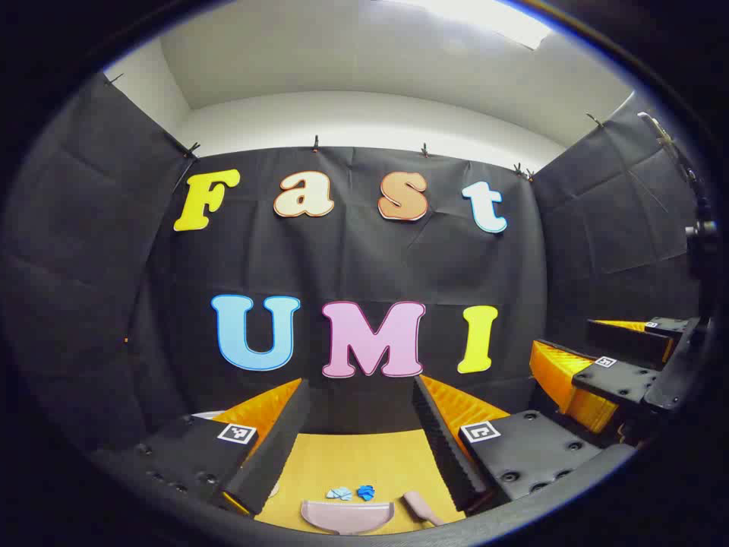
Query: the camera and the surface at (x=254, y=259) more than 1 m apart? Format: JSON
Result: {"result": false}
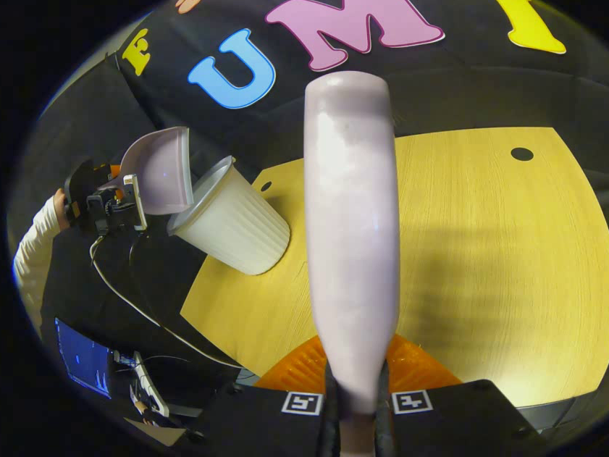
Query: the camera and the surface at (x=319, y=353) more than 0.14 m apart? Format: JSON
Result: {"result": false}
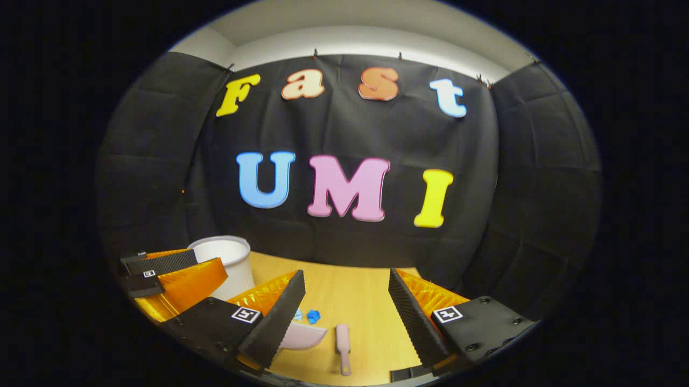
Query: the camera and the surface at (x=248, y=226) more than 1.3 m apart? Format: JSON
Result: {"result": false}
